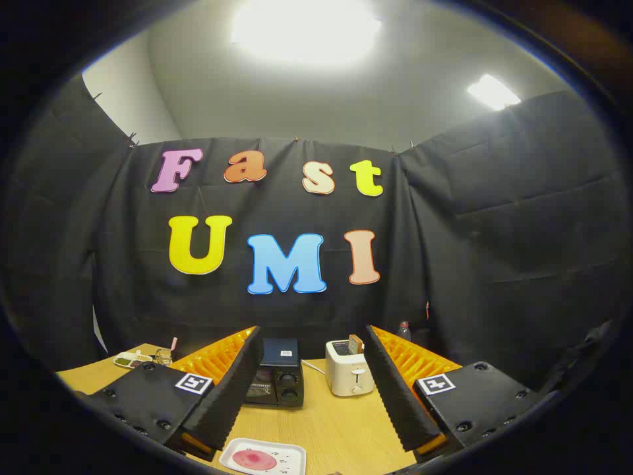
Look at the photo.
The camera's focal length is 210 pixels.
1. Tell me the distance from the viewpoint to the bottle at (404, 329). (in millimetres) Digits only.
574
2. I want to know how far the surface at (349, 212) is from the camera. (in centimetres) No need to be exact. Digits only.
104
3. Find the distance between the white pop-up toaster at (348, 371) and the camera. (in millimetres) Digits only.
422
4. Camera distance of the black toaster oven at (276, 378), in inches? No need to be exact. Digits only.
14
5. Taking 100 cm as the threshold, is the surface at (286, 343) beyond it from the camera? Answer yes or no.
No
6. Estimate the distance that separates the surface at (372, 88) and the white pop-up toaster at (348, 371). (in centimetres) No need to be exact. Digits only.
231
